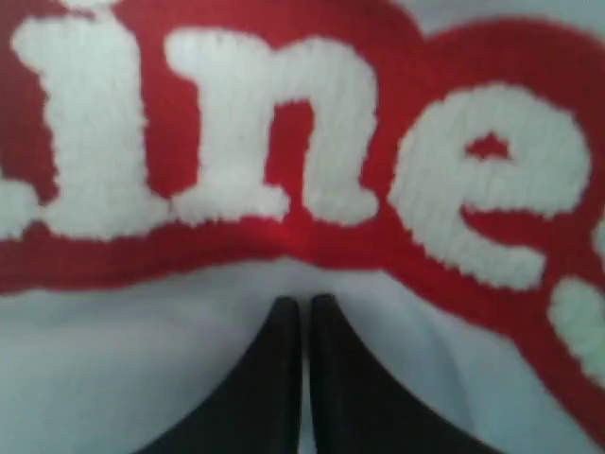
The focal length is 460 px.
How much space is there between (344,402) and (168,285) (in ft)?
0.184

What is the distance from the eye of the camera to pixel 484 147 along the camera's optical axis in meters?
0.106

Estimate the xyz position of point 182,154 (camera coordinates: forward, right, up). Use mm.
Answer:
(104, -26, 12)

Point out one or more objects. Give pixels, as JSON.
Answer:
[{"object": "lettering", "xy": [333, 132]}]

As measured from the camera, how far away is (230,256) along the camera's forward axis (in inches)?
4.45

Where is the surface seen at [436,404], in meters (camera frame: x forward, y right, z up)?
(0.123, 0.035, -0.052)

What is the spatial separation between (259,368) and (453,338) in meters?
0.058

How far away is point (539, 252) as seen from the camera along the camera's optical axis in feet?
0.355

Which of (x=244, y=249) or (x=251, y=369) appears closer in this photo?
(x=251, y=369)

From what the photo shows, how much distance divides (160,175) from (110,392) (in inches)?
2.07

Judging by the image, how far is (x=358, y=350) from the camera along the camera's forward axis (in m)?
0.090

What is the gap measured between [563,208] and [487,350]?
3.9 centimetres

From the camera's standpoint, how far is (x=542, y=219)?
106 millimetres

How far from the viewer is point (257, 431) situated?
2.53 inches

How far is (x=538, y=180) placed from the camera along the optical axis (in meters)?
0.105

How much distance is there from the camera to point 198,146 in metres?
0.104
